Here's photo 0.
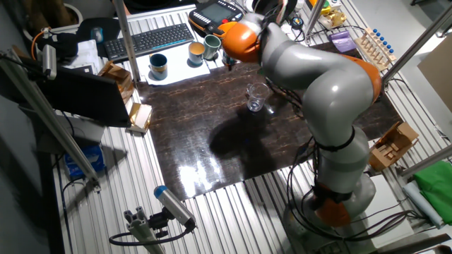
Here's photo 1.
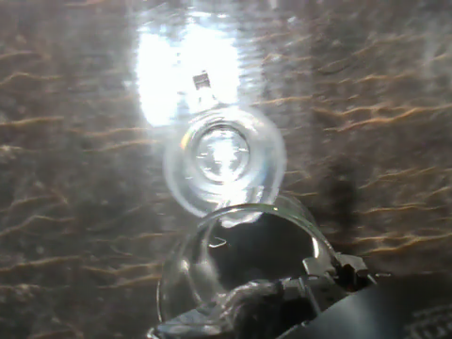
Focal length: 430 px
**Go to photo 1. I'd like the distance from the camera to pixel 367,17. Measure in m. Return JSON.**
{"result_m": 0.452}

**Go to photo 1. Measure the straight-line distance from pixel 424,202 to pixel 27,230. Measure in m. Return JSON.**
{"result_m": 0.434}

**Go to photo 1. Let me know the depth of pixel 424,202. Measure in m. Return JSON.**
{"result_m": 0.474}

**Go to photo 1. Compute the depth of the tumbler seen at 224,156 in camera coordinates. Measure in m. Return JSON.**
{"result_m": 0.454}

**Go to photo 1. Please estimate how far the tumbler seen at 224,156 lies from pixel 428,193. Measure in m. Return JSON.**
{"result_m": 0.238}

